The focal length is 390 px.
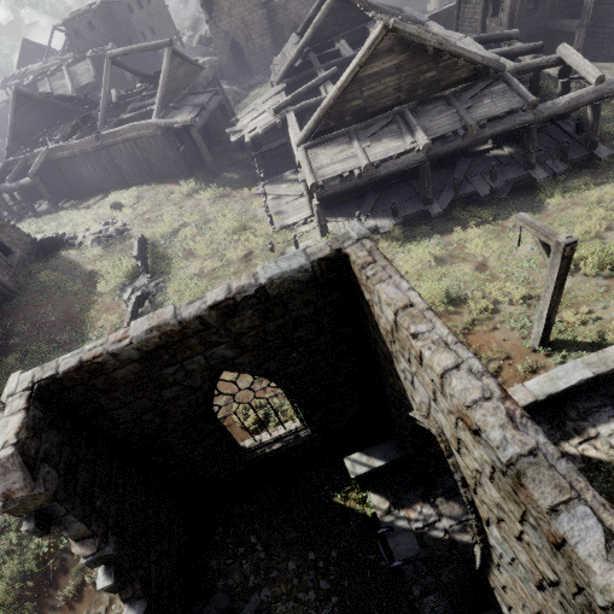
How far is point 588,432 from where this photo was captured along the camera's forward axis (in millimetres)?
8207

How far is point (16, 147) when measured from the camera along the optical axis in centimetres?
2833

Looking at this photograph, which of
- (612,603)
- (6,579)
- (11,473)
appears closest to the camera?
(612,603)

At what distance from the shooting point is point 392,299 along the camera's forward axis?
4868 mm

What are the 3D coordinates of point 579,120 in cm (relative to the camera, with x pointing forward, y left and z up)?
(1723, -1111, 760)

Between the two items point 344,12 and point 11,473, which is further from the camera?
point 344,12

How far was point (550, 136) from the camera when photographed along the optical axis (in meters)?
18.2

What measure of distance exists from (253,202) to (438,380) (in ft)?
62.7

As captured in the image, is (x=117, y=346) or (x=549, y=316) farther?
(x=549, y=316)

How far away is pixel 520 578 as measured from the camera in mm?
4224

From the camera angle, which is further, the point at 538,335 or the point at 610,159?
the point at 610,159

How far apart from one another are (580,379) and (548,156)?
41.3 ft

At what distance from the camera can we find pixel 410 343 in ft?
15.0

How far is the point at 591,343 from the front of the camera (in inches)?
395

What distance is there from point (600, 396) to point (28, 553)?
13615 mm

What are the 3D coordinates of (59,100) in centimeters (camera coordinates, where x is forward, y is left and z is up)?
(3036, 1975, 1632)

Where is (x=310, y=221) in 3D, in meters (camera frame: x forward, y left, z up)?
(18.85, -0.10, 4.05)

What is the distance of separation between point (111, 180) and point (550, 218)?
84.6ft

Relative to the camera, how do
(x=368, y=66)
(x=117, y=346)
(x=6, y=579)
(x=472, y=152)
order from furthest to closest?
(x=472, y=152)
(x=368, y=66)
(x=6, y=579)
(x=117, y=346)

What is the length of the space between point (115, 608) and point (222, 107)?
2695 centimetres

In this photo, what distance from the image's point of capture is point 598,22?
24.3 meters

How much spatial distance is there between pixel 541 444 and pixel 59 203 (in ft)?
105

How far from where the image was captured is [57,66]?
3971 centimetres
